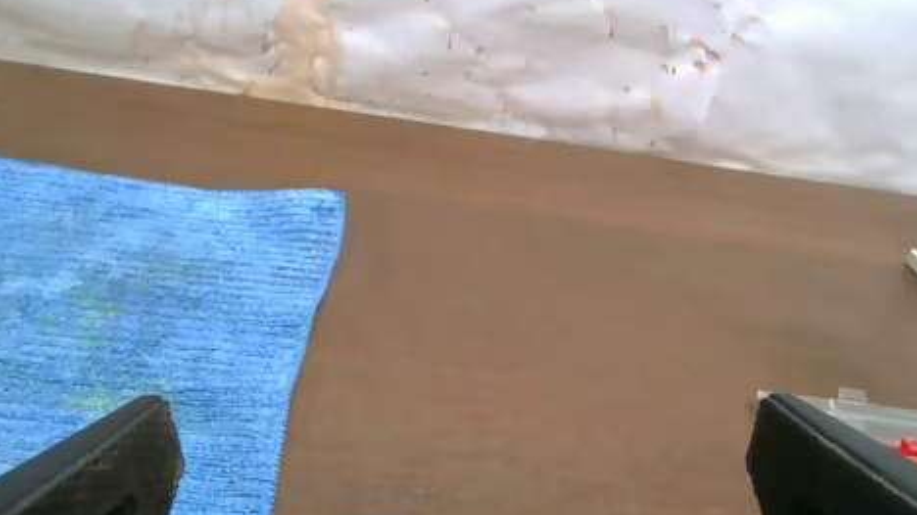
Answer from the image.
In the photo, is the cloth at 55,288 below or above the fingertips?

Above

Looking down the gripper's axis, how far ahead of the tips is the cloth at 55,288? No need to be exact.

About 0.20 m

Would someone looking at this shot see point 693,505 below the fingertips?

Yes

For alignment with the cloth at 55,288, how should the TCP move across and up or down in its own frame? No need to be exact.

Left by 0.23 m, then down by 0.12 m

